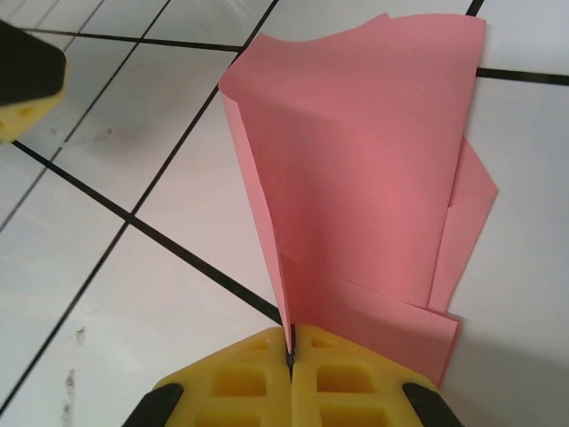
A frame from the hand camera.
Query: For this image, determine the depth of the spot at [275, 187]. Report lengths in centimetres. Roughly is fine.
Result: 13
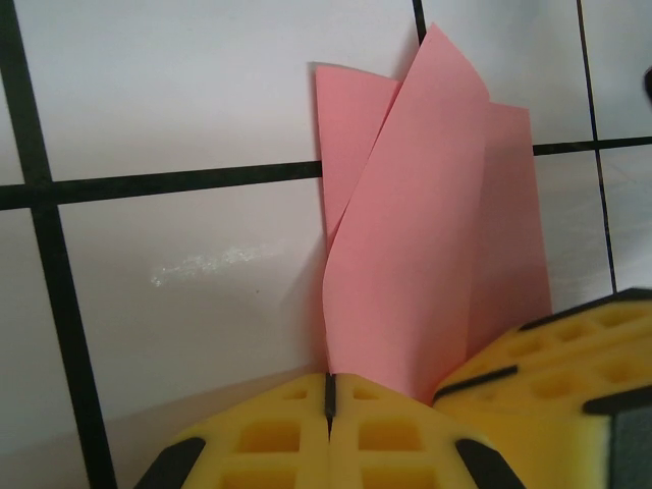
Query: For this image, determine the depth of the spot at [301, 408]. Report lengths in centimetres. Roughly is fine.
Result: 7
